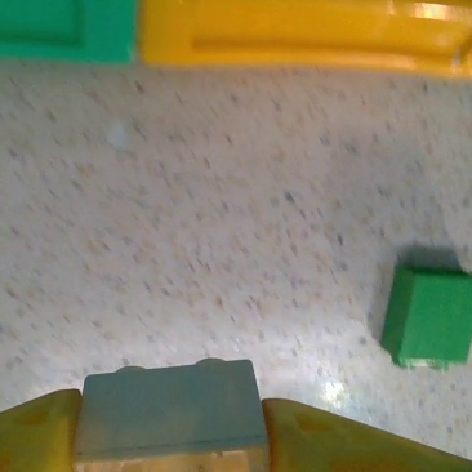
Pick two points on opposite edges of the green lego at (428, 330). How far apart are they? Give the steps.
Actual span ≈ 4.1 cm
Endpoints: (421, 365), (442, 270)
Apparent span = √((442 − 421)² + (365 − 270)²) = 97 px
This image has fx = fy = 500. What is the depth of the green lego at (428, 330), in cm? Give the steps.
Depth = focal length × actual span ÷ apparent span = 500 × 4.1 ÷ 97 = 21.1 cm
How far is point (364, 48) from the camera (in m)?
0.158
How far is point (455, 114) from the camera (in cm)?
20.2
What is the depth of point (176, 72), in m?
0.189
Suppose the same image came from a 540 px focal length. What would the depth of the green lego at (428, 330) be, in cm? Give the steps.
Depth = focal length × actual span ÷ apparent span = 540 × 4.1 ÷ 97 = 22.8 cm
